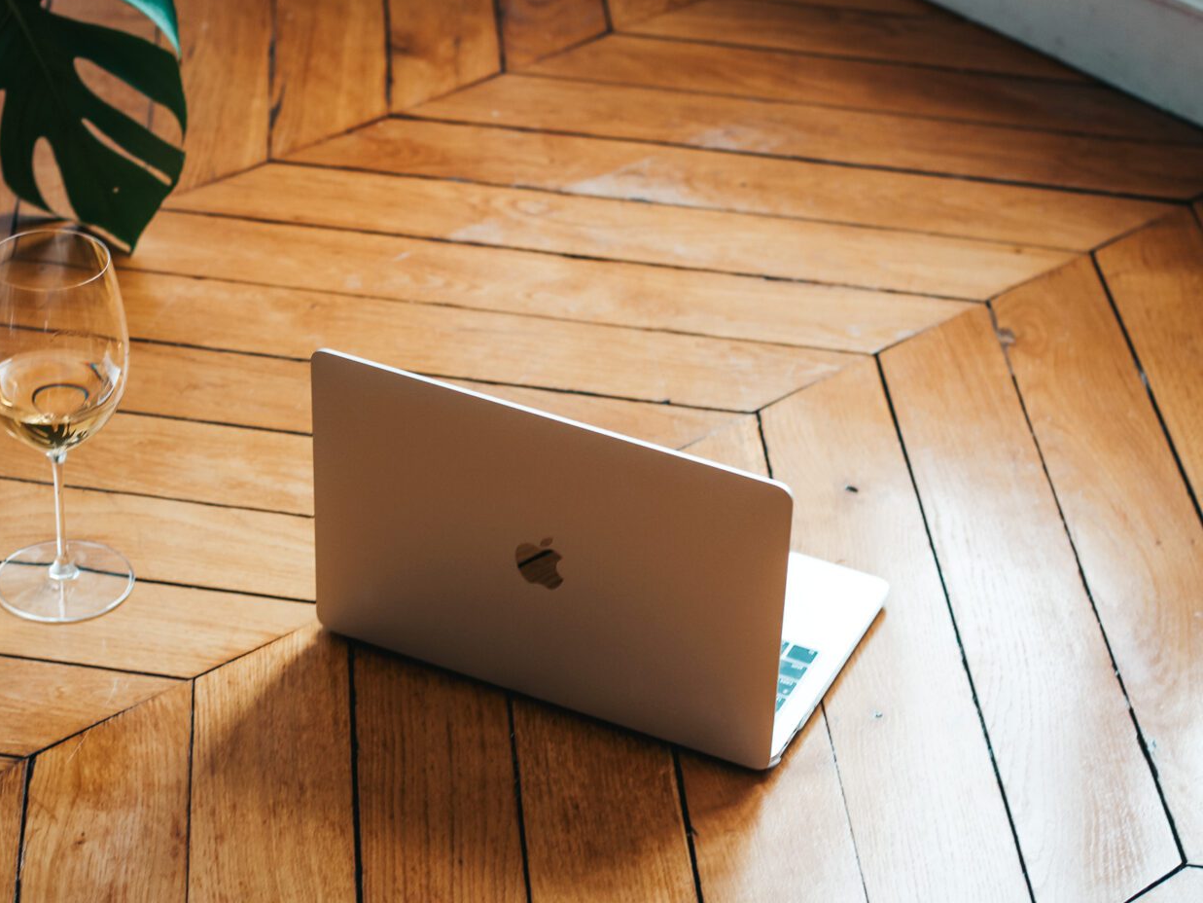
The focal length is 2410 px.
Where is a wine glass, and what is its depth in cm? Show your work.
Location: (53, 401)
Edge pixels: (48, 230), (65, 622)
Span in pixels = √((65 − 48)² + (622 − 230)²) = 392 px
Physical span ≈ 21.1 cm
Distance from the camera = focal length × physical span ÷ span in pixels = 2410 × 21.1 ÷ 392 = 129.7 cm
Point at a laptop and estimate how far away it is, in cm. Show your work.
Location: (573, 564)
Edge pixels: (317, 459), (837, 669)
Span in pixels = √((837 − 317)² + (669 − 459)²) = 561 px
Physical span ≈ 29.9 cm
Distance from the camera = focal length × physical span ÷ span in pixels = 2410 × 29.9 ÷ 561 = 128.4 cm
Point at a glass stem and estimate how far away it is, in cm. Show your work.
Location: (60, 556)
Edge pixels: (56, 452), (63, 578)
Span in pixels = √((63 − 56)² + (578 − 452)²) = 126 px
Physical span ≈ 7.5 cm
Distance from the camera = focal length × physical span ÷ span in pixels = 2410 × 7.5 ÷ 126 = 143.5 cm
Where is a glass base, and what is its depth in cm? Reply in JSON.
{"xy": [63, 593], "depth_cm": 142.4}
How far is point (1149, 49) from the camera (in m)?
1.99
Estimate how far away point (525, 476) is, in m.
1.25
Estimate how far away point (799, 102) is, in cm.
196.3
